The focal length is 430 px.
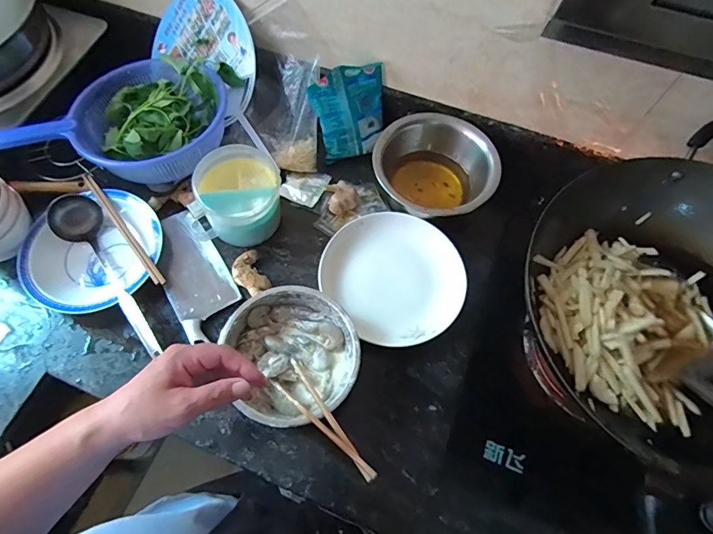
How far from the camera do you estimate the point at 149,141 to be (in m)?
0.64

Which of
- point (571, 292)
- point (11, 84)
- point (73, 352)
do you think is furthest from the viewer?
point (11, 84)

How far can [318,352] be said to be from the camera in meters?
0.58

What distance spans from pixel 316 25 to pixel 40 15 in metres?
0.44

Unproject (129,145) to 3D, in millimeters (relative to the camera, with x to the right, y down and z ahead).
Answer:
(-359, -192, 660)

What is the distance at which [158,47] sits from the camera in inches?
28.91

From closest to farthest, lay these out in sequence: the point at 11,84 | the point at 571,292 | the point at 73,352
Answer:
1. the point at 571,292
2. the point at 73,352
3. the point at 11,84

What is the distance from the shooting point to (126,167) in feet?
1.95

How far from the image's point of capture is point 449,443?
0.56 metres

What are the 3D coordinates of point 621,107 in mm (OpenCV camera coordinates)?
(353, -213, 599)

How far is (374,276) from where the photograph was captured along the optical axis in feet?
2.09

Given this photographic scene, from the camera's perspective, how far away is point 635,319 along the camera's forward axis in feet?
1.69

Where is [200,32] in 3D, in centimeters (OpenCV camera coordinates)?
(-25.9, -38.7, 69.7)

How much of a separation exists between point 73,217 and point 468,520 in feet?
2.25

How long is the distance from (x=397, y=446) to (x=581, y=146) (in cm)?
50.6

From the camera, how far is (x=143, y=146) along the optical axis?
0.64 m

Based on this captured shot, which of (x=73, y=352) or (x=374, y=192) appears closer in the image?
(x=73, y=352)

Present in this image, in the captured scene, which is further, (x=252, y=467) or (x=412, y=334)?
(x=412, y=334)

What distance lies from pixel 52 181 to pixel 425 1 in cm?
63.7

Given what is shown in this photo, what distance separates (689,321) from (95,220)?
829mm

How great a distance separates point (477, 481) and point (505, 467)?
40 mm

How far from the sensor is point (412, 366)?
59.9 cm

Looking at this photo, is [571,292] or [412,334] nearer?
[571,292]
